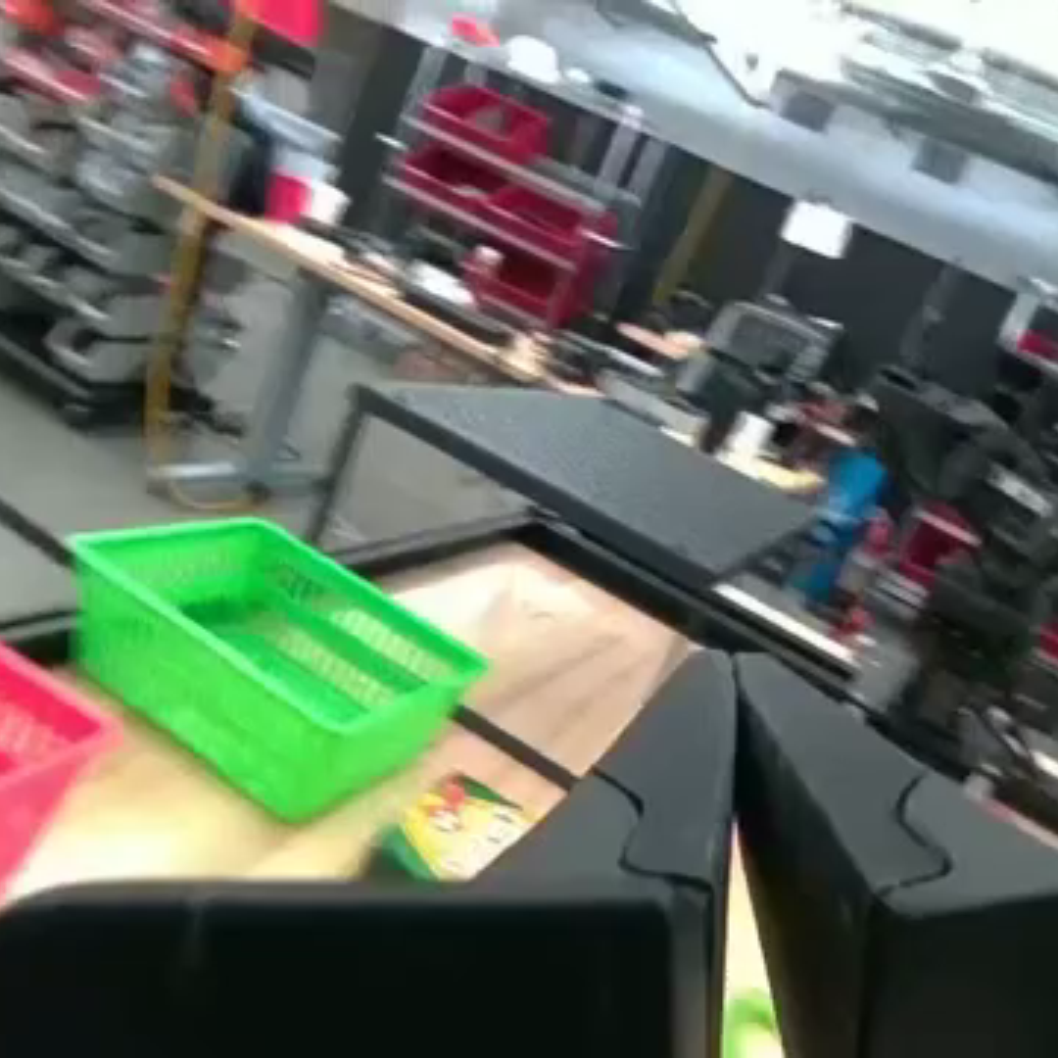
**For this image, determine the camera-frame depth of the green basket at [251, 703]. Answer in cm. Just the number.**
35.6

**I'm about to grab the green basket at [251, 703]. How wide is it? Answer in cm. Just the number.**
16.5

